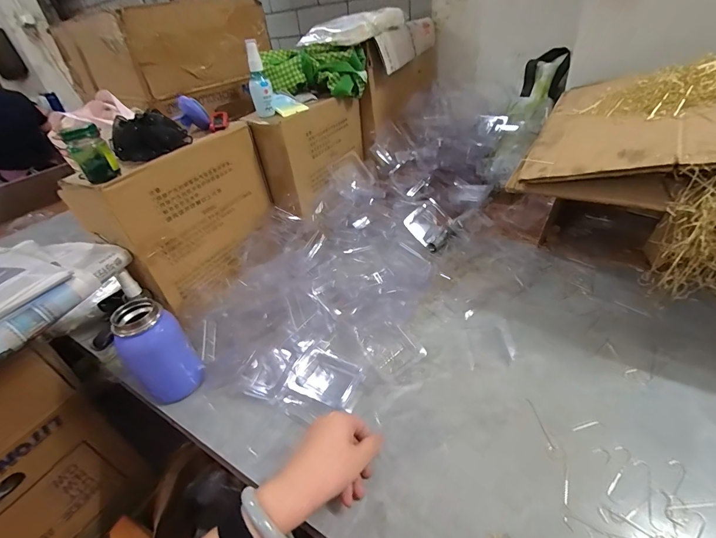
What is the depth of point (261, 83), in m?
0.611
